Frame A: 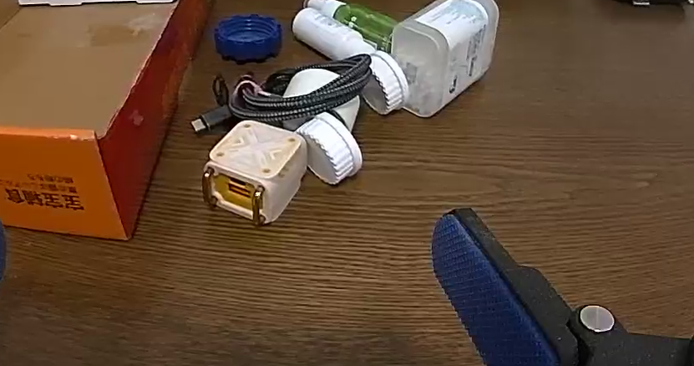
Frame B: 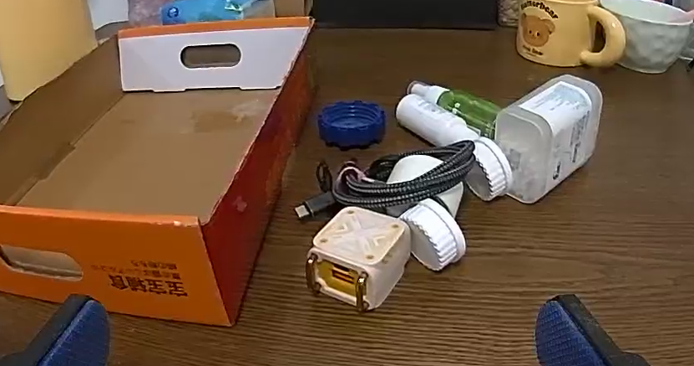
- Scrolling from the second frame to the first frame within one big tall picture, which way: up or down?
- down
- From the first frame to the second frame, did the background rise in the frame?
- no
